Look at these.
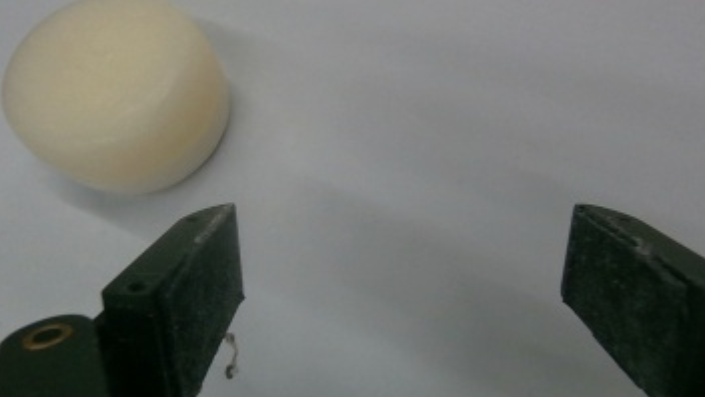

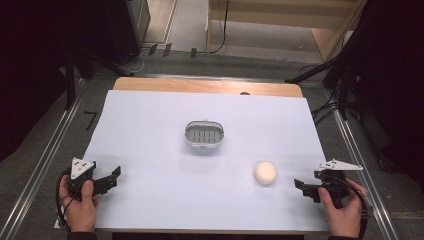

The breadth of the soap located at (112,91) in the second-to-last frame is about 6.8 centimetres.
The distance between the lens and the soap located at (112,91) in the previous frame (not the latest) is 13.0 centimetres.
